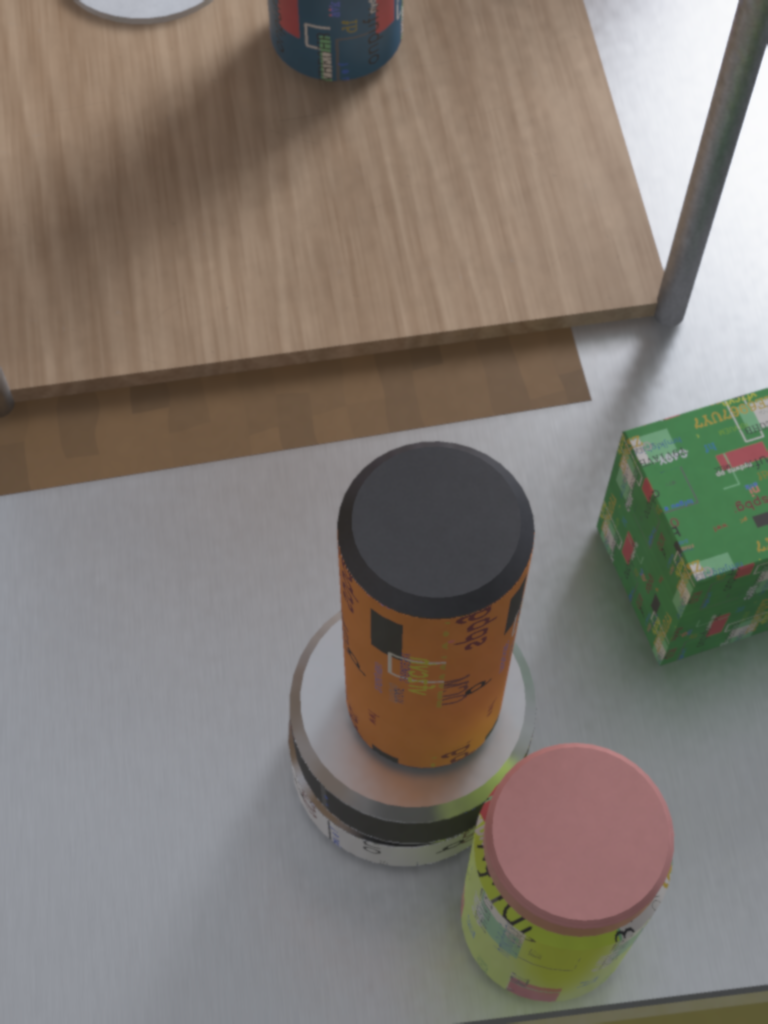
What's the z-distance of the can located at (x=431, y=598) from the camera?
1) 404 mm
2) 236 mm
1
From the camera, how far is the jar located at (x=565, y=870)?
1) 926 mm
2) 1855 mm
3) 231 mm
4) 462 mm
4
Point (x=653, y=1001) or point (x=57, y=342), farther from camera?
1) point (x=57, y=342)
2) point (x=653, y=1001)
1
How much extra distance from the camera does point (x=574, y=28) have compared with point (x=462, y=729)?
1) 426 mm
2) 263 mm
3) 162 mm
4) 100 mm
2
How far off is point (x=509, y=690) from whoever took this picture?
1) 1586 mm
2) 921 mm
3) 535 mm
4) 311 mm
3
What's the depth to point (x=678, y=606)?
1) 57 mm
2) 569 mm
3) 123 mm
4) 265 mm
2
